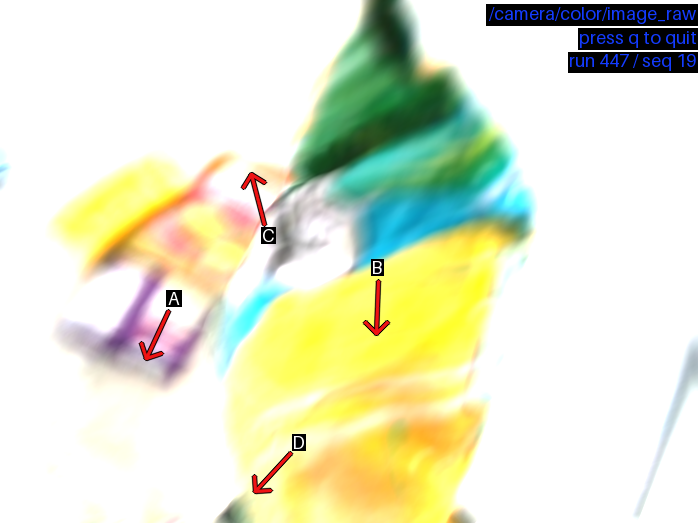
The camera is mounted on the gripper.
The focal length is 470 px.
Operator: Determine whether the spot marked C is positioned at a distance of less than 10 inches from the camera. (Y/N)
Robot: N.
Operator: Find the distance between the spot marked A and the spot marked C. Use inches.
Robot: Straight line: 9.1 inches.
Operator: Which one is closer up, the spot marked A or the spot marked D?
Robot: The spot marked D is nearer the lens.
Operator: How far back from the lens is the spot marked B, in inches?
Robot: Roughly 2.6 inches from the viewpoint.
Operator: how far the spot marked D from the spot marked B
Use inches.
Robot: About 1.1 inches.
